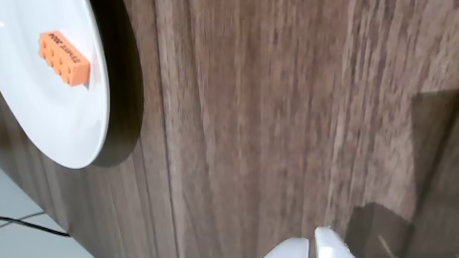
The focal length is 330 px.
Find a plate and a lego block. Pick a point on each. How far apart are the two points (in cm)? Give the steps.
Plate: pixel (48, 127), depth ≈ 27.3 cm
Lego block: pixel (64, 57), depth ≈ 20.9 cm
Difference in the image plane ≈ 7.0 cm
Depth difference = 27.3 − 20.9 = 6.4 cm
Total distance = √(difference in the image plane² + depth difference²) = √(7.0² + 6.4²) = 9.5 cm
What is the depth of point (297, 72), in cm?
13.3
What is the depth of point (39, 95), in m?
0.279
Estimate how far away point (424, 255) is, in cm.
12.3
